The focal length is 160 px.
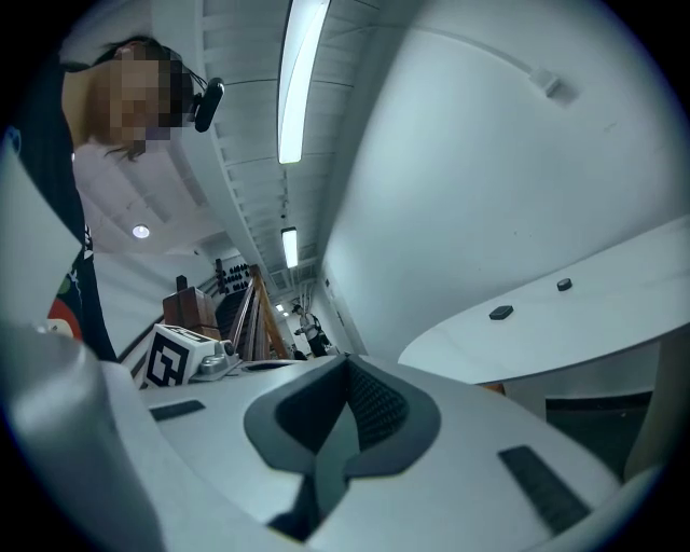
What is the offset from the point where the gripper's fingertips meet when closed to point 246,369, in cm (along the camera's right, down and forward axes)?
(-11.8, 6.4, 5.8)

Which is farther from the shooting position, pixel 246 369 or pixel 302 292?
pixel 302 292

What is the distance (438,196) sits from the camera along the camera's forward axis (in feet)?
2.547

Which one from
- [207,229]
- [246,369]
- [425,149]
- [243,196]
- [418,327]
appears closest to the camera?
[246,369]

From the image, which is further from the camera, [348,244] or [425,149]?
[348,244]

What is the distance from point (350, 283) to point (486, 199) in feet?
6.278

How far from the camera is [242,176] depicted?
52.29 inches

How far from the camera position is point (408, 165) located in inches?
33.88

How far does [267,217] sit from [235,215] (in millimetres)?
553

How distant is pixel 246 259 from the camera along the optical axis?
241.2 centimetres

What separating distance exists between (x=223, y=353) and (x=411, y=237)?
115.1 cm

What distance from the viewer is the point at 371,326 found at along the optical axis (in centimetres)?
220.1

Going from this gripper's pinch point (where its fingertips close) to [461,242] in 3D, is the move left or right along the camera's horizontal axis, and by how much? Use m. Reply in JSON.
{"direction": "right", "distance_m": 0.616}

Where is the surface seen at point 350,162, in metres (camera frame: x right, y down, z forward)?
(0.033, -1.076, 1.356)

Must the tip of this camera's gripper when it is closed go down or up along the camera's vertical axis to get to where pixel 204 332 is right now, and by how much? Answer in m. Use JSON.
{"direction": "down", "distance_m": 0.150}

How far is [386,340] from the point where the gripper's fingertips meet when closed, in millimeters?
2021

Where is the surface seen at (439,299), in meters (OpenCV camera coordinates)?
(0.629, 0.165, 1.014)

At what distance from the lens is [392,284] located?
4.763ft

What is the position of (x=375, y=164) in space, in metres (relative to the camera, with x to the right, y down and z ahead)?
(0.219, -0.858, 1.099)

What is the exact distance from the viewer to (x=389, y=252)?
134.0cm

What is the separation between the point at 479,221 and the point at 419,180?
16.62 inches

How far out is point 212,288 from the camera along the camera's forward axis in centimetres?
348.2

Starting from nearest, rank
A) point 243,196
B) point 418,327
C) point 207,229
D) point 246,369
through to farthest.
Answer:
point 246,369 → point 418,327 → point 243,196 → point 207,229

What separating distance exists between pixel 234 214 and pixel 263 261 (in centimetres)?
163.9

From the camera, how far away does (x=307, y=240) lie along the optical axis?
307.9 cm

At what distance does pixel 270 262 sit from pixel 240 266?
147.15 inches
